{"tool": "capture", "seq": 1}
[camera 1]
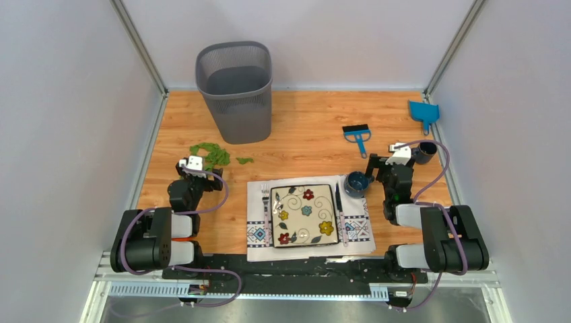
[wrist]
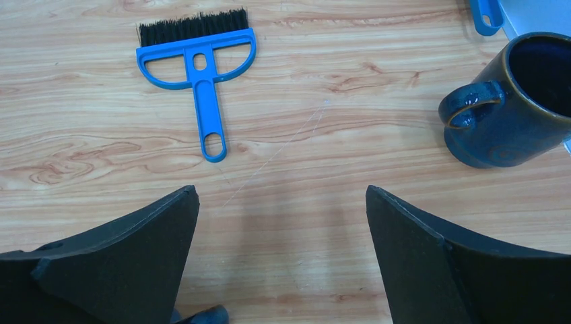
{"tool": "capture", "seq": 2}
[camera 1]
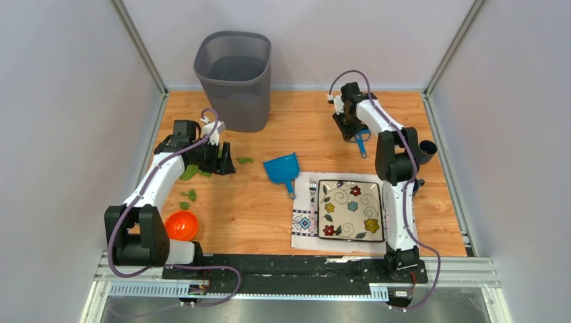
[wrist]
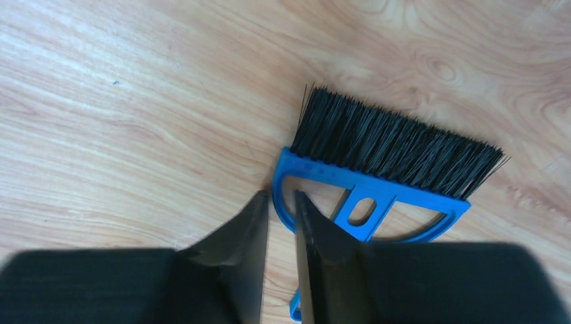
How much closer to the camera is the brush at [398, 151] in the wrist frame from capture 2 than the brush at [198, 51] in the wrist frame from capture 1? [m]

0.125 metres.

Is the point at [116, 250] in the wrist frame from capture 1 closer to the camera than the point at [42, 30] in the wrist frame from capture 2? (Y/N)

Y.

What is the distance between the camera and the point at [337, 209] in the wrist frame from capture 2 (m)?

~0.158 metres.

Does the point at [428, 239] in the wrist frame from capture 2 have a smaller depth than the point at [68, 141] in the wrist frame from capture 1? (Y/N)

Y.

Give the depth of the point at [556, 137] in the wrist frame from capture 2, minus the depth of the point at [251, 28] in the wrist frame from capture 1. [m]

-0.123 metres.

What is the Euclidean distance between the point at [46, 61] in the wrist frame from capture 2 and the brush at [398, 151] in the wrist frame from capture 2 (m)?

~0.151 metres.

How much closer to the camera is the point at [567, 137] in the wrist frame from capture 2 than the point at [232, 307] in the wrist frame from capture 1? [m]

0.036 metres.

